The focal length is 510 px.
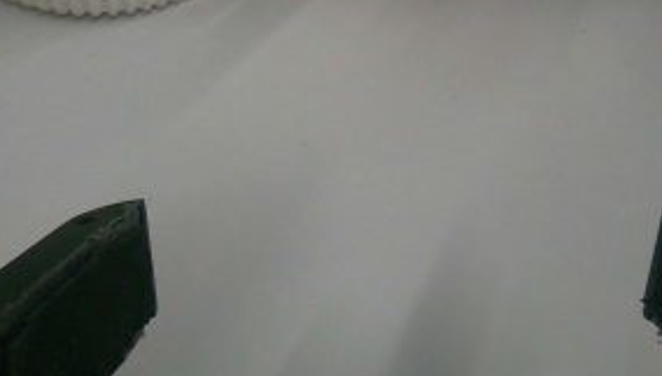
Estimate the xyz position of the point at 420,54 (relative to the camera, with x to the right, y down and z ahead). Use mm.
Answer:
(43, -64, 241)

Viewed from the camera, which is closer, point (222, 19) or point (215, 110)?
point (215, 110)

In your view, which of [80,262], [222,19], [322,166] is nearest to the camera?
[80,262]

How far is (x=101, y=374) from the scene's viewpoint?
0.243 ft

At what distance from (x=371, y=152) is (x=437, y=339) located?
0.077m

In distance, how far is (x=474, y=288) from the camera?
0.167 metres

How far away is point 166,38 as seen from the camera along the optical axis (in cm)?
22.9

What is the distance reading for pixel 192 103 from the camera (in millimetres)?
206

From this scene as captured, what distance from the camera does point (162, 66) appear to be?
21.8 centimetres

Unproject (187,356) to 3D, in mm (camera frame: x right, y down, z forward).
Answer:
(-41, 48, 146)

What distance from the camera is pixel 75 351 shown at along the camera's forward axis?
0.068 metres

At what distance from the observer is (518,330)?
0.159m

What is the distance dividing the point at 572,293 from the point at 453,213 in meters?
0.048

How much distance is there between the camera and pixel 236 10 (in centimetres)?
24.8

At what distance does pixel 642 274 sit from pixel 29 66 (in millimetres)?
250

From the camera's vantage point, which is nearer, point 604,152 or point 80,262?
point 80,262

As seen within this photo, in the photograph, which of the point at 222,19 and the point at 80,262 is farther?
the point at 222,19

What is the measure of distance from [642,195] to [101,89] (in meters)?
0.222

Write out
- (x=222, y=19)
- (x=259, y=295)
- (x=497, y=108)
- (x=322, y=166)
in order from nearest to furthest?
(x=259, y=295)
(x=322, y=166)
(x=497, y=108)
(x=222, y=19)

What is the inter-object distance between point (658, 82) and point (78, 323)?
0.906ft

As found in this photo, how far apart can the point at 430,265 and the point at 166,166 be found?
0.328 ft

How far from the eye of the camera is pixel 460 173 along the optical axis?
7.76 inches

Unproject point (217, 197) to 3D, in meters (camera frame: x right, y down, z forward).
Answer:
(-0.040, 0.003, 0.180)
